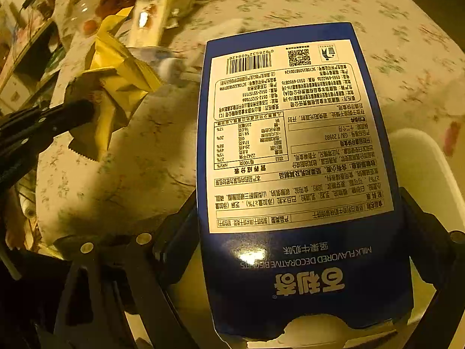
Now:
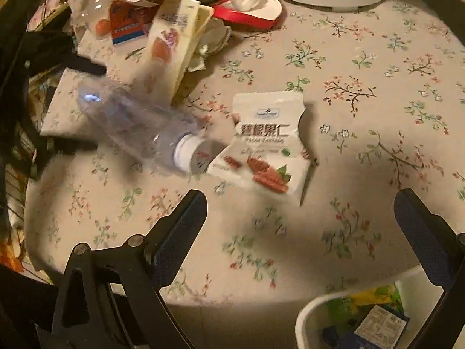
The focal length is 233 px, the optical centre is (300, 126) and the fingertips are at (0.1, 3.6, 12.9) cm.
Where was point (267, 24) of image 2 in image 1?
out of view
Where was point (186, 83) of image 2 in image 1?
[165, 40]
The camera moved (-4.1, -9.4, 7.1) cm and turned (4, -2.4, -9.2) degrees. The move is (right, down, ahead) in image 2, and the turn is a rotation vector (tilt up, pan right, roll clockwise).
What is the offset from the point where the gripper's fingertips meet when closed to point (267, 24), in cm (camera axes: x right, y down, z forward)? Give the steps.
Match in image 1: out of view, so can't triangulate
Depth ≈ 28.2 cm
Right of the camera ≈ -4.4 cm
Down from the camera ≈ -13.3 cm
From the fingertips = (right, down, depth) - fingertips = (-4.4, -13.3, 28.2) - (0.1, 3.6, 12.9) = (-4.5, -16.9, 15.3) cm
Would the fingertips close on that exact spot? no
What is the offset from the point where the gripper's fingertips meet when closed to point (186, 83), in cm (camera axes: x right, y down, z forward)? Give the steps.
Match in image 1: (165, 40)
Lens distortion: too large to triangulate
Depth ≈ 25.5 cm
Right of the camera ≈ -13.9 cm
Down from the camera ≈ -5.2 cm
From the fingertips = (right, down, depth) - fingertips = (-13.9, -5.2, 25.5) - (0.1, 3.6, 12.9) = (-14.0, -8.8, 12.6) cm
Would the fingertips close on that exact spot? no
